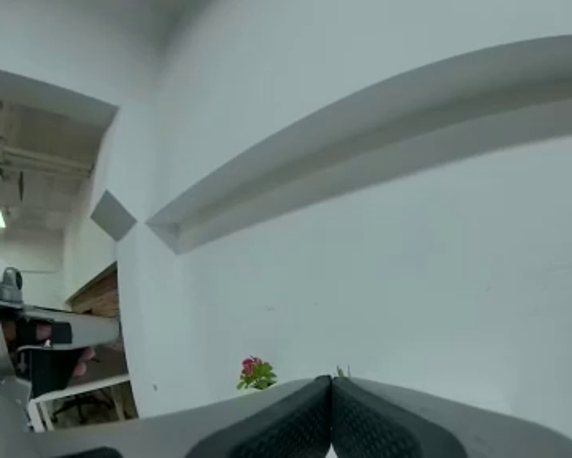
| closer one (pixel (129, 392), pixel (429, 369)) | Pixel (429, 369). |
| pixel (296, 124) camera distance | 60.8 cm. |
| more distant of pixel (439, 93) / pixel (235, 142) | Pixel (235, 142). |
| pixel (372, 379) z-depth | 53.6 cm. |
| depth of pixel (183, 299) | 114.0 cm. |
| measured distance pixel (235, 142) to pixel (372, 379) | 79.2 cm. |
